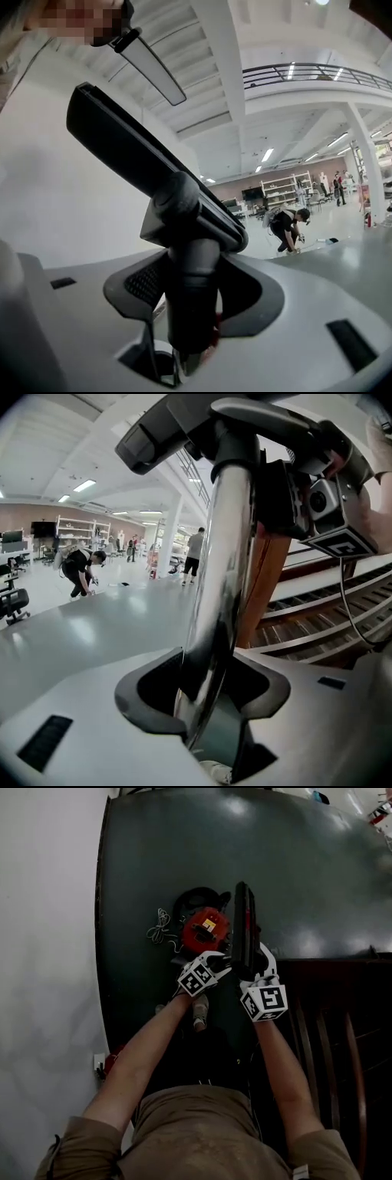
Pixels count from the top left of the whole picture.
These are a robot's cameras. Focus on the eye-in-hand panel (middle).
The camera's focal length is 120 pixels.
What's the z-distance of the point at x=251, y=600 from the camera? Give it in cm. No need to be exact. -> 38 centimetres
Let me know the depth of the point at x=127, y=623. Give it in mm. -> 1205 millimetres
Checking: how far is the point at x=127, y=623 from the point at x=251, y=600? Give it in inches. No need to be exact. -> 52 inches
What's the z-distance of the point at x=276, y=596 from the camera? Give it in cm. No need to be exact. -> 162 centimetres
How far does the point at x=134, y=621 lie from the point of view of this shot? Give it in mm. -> 1284 millimetres
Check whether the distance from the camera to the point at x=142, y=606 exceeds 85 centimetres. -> yes
